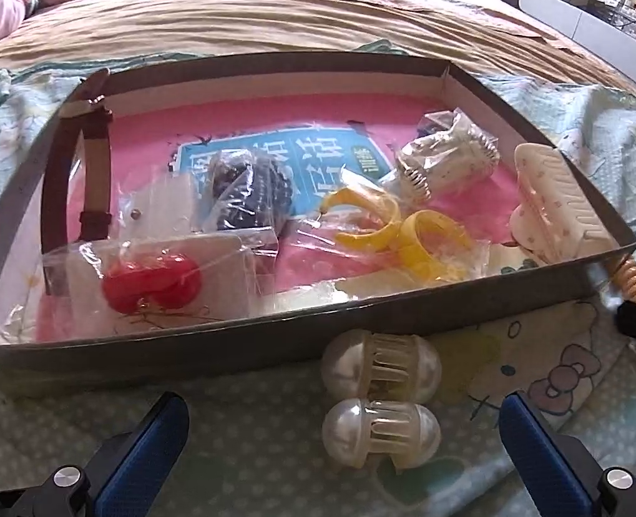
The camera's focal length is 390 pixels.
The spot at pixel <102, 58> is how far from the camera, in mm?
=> about 385 millimeters
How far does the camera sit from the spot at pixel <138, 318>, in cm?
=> about 11.0 centimeters
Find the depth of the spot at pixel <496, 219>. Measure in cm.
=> about 19.8 centimeters
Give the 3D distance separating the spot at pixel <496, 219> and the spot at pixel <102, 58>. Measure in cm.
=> about 47.9 centimeters
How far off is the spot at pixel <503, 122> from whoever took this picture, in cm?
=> about 24.1 centimeters
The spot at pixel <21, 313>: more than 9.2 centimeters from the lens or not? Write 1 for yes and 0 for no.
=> 1
